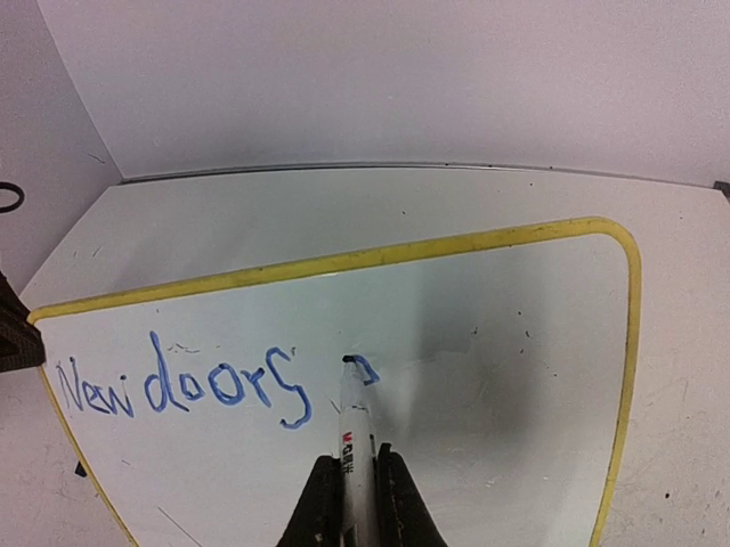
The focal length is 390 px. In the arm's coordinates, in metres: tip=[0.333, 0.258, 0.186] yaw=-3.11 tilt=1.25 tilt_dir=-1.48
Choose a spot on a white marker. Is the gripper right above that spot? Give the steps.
White marker: pixel (356, 433)
Spot straight below the gripper: (412, 542)
Gap right in the picture ≈ -0.002 m
Gap up in the picture ≈ 0.011 m
Picture right, in the arm's axes = (cos(yaw), sin(yaw)) = (cos(-3.11), sin(-3.11)) = (-1.000, -0.032)
Picture up, in the arm's axes = (-sin(yaw), cos(yaw)) = (0.032, -1.000)
Move = gap right × picture right + gap up × picture up = -0.002 × (-1.000, -0.032) + 0.011 × (0.032, -1.000) = (0.002, -0.011) m
Goal = tip + move = (0.333, 0.258) + (0.002, -0.011) = (0.335, 0.247) m
Distance to move = √(0.002² + (-0.011)²) = 0.011 m
Lined up (within 0.02 m)? 0.011 < 0.02, so yes
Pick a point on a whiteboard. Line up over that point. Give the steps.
Whiteboard: pixel (495, 347)
Spot straight below the gripper: (412, 542)
Gap right in the picture ≈ 0.045 m
Gap up in the picture ≈ 0.047 m
Picture right, in the arm's axes = (cos(yaw), sin(yaw)) = (cos(-3.11), sin(-3.11)) = (-1.000, -0.032)
Picture up, in the arm's axes = (-sin(yaw), cos(yaw)) = (0.032, -1.000)
Move = gap right × picture right + gap up × picture up = 0.045 × (-1.000, -0.032) + 0.047 × (0.032, -1.000) = (-0.043, -0.048) m
Goal = tip + move = (0.333, 0.258) + (-0.043, -0.048) = (0.290, 0.210) m
Distance to move = √((-0.043)² + (-0.048)²) = 0.064 m
Lined up to begin with (within 0.02 m)? 0.064 ≥ 0.02, so no
